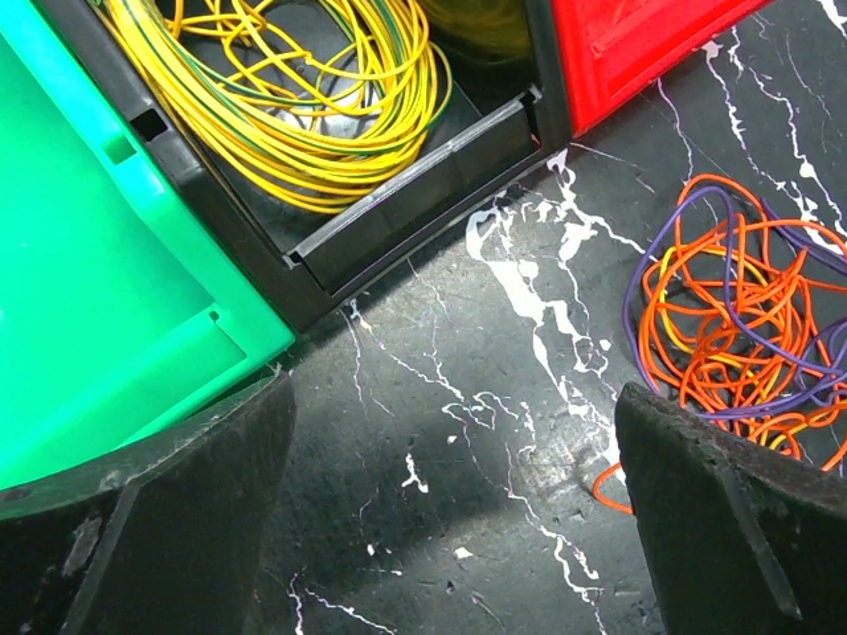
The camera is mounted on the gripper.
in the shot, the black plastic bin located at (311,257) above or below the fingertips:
above
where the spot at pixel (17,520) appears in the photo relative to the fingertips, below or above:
below
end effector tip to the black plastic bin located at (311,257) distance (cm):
6.4
